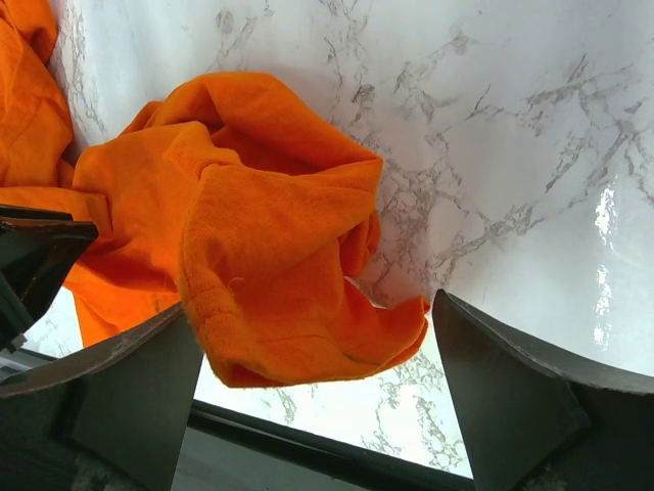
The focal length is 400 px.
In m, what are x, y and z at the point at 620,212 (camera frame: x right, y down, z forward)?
(0.122, -0.014, 0.163)

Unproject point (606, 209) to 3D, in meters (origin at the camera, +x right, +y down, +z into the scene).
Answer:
(0.118, -0.016, 0.166)

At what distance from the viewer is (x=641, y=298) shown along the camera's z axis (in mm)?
169

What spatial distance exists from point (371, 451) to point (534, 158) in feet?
0.708

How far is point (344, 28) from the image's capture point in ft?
0.641

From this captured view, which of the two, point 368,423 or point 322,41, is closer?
point 322,41

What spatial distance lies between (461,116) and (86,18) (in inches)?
10.65

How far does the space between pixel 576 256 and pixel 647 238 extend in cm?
2.6

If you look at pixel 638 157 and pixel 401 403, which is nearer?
pixel 638 157

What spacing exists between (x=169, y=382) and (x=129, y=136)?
0.642ft

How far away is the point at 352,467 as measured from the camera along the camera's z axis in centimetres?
28.8

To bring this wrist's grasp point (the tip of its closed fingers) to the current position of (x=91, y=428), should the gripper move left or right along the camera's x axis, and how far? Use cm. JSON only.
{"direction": "left", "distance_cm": 4.2}

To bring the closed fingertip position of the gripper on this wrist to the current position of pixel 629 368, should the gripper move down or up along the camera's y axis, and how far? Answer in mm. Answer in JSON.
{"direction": "down", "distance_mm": 35}

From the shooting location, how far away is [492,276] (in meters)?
0.197

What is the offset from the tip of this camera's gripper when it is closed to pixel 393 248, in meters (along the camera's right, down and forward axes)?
(0.039, -0.020, 0.069)

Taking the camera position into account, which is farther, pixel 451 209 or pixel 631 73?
pixel 451 209

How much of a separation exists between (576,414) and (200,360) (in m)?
0.114

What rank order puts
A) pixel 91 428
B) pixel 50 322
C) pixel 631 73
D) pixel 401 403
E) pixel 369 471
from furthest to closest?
pixel 50 322, pixel 369 471, pixel 401 403, pixel 631 73, pixel 91 428

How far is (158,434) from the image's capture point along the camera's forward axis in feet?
0.343

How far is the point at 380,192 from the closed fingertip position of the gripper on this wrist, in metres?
0.086

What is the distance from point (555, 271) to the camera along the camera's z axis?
0.182 meters

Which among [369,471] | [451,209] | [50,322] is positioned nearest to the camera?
[451,209]

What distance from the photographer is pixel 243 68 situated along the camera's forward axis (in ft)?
0.754

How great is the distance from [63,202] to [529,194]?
31.6 centimetres

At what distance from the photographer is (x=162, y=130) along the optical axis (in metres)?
0.225

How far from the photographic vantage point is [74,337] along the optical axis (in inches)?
17.28

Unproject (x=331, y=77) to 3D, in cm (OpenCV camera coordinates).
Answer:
(0.3, -8.8, 20.6)
